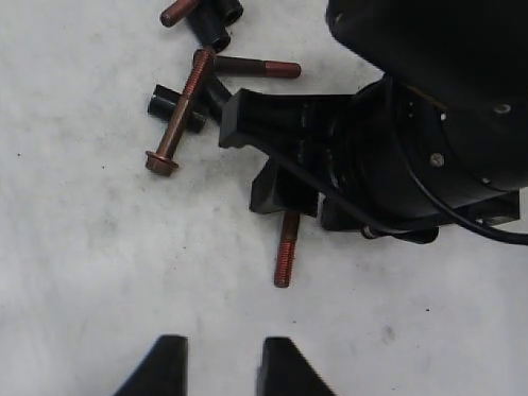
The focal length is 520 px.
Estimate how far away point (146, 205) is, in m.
0.296
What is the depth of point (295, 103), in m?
0.226
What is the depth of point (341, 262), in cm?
32.5
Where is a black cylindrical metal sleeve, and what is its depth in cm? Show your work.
Pixel: (206, 26)
Opposite edges: (197, 36), (221, 21)
Size in pixels = √((221 - 197)² + (36 - 21)²) = 28 px
Actual size ≈ 1.8 cm
Distance = focal length × actual size / size in pixels = 520 × 1.8 / 28 = 33.4 cm
